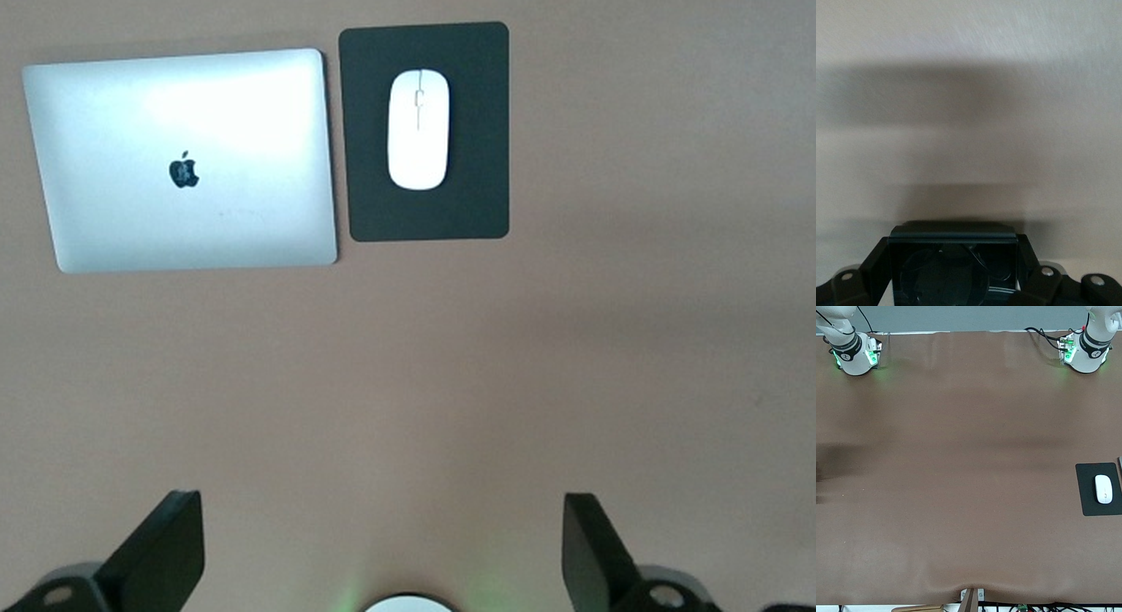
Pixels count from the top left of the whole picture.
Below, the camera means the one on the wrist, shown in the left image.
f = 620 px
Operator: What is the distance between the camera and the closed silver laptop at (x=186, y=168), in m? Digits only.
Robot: 0.624
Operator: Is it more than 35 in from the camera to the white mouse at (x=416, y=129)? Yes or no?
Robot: no
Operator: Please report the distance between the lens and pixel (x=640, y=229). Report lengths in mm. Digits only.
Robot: 616
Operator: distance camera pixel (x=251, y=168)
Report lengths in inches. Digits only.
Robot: 24.3
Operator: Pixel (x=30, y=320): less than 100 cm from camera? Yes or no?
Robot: yes
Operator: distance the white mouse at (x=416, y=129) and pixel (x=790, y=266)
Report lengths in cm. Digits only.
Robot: 40.6
